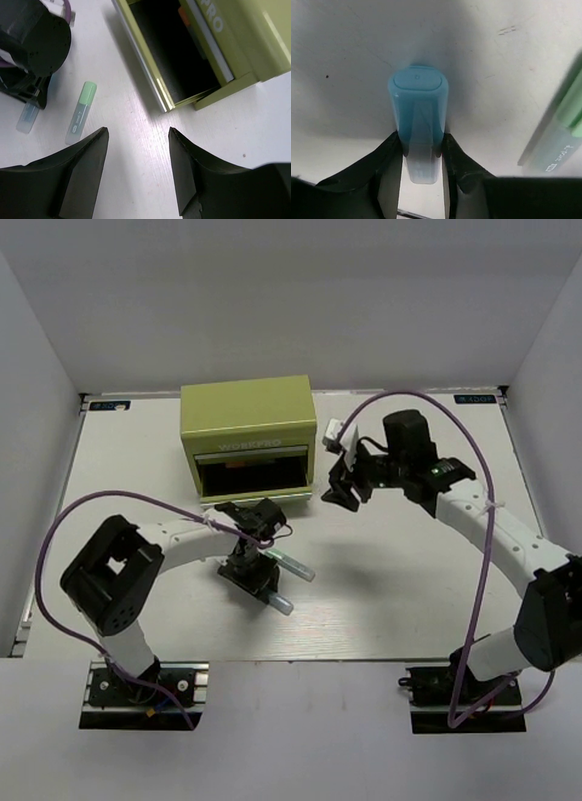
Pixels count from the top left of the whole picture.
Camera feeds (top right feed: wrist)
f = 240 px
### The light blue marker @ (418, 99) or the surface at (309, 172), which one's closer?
I'd say the light blue marker @ (418, 99).

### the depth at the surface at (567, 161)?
I'd say 19.1 centimeters.

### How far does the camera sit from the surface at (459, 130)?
14.7 centimeters, roughly.

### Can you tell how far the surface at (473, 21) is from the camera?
8.7 centimeters or so.

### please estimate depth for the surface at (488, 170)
Roughly 19.6 centimeters from the viewpoint.

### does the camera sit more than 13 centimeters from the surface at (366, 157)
No.

